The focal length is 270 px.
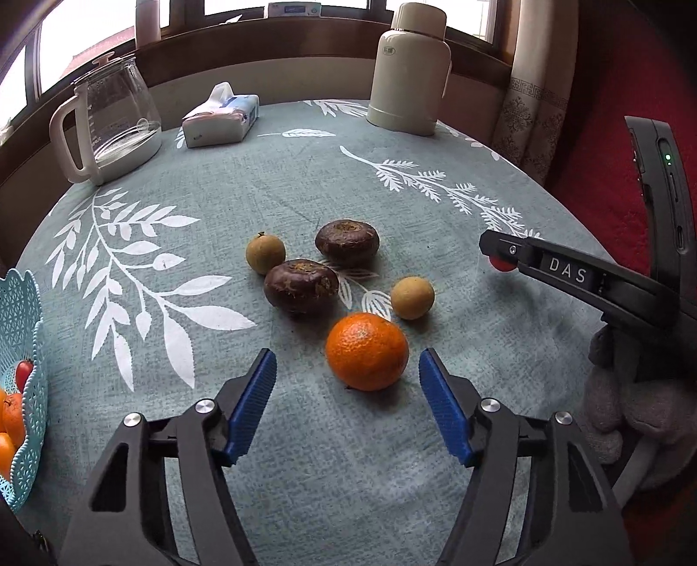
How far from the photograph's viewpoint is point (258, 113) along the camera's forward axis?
0.391 metres

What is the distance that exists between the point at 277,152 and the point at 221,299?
21.3 centimetres

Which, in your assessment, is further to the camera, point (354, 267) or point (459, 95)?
point (459, 95)

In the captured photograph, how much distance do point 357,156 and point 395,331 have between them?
244mm

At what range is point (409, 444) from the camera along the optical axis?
111 millimetres

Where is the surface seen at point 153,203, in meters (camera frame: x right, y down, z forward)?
(-0.201, -0.086, 0.218)

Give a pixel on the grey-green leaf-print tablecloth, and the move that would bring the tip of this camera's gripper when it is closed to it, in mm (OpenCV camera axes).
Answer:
(304, 183), offset (-40, -135, 118)

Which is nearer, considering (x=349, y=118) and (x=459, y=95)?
(x=349, y=118)

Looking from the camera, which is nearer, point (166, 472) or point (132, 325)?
point (166, 472)

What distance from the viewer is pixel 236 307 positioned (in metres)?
0.157

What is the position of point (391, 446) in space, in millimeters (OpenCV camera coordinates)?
(22, 77, 110)

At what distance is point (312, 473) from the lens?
100 millimetres

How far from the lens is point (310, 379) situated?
134mm

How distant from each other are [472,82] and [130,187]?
0.968 metres

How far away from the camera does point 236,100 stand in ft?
1.057

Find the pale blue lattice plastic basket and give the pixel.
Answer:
[26,418]

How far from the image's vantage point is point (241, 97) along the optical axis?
1.110 feet

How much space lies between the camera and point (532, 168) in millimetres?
766

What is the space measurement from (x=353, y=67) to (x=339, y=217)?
1.897 ft
